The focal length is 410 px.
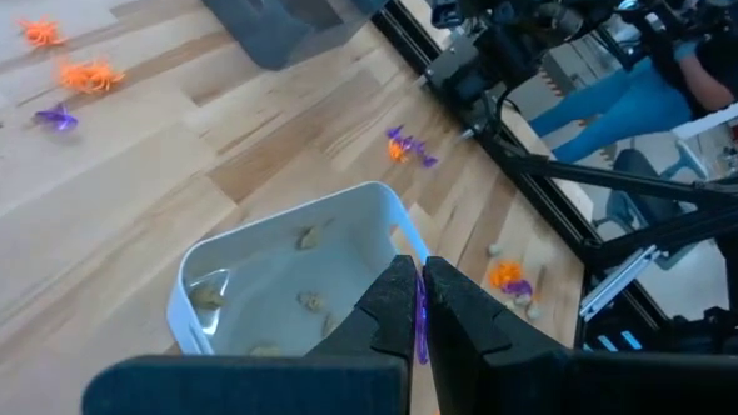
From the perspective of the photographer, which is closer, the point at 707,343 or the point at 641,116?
the point at 707,343

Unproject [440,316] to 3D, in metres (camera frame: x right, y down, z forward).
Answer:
(0.014, 0.022, 0.079)

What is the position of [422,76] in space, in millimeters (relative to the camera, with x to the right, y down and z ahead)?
(80, -197, 609)

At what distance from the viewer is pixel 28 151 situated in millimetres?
287

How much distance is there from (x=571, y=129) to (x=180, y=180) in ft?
8.63

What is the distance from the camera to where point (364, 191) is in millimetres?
350

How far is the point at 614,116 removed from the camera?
6.988 ft

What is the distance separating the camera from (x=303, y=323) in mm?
350

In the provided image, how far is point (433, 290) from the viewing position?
0.278ft

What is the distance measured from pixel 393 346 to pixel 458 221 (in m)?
0.48

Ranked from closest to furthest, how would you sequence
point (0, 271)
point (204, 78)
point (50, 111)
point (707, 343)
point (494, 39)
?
point (0, 271), point (50, 111), point (204, 78), point (494, 39), point (707, 343)

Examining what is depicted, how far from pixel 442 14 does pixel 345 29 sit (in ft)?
0.39

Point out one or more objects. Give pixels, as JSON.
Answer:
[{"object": "thin purple strip", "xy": [420, 306]}, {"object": "pale tray", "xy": [294, 230]}]

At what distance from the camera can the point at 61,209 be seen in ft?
0.93

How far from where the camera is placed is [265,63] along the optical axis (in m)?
0.44

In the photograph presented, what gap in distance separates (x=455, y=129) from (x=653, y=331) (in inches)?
19.22

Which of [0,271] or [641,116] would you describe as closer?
[0,271]

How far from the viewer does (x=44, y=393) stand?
24.3cm
